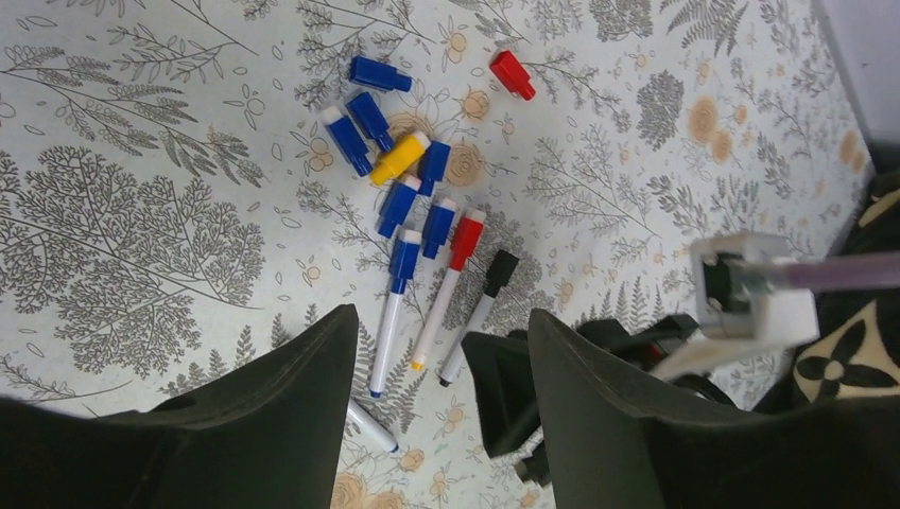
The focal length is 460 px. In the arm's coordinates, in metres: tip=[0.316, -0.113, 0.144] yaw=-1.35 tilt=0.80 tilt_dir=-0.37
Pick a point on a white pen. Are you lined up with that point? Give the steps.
White pen: pixel (504, 262)
Spot straight below the gripper: (331, 242)
Gap right in the picture: about 0.118 m
Gap up in the picture: about -0.023 m
Picture right, in the arm's axes = (cos(yaw), sin(yaw)) = (cos(-1.35), sin(-1.35)) = (0.219, -0.976)
Picture up, in the arm's axes = (-sin(yaw), cos(yaw)) = (0.976, 0.219)
Move = gap right * picture right + gap up * picture up = 0.118 * (0.219, -0.976) + (-0.023) * (0.976, 0.219) = (0.003, -0.120) m
Target = tip + move = (0.316, -0.113) + (0.003, -0.120) = (0.319, -0.233) m
Distance to move = sqrt(0.003^2 + (-0.120)^2) = 0.120 m
Lined up (within 0.02 m)? 0.120 >= 0.02, so no
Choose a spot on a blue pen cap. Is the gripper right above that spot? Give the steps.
Blue pen cap: pixel (364, 108)
Spot straight below the gripper: (331, 242)
Gap right in the picture: about 0.020 m
Gap up in the picture: about 0.074 m
Picture right, in the arm's axes = (cos(yaw), sin(yaw)) = (cos(-1.35), sin(-1.35)) = (0.219, -0.976)
Picture up, in the arm's axes = (-sin(yaw), cos(yaw)) = (0.976, 0.219)
Move = gap right * picture right + gap up * picture up = 0.020 * (0.219, -0.976) + 0.074 * (0.976, 0.219) = (0.077, -0.003) m
Target = tip + move = (0.316, -0.113) + (0.077, -0.003) = (0.393, -0.116) m
Distance to move = sqrt(0.077^2 + (-0.003)^2) = 0.077 m
Lined up (within 0.02 m)? 0.077 >= 0.02, so no
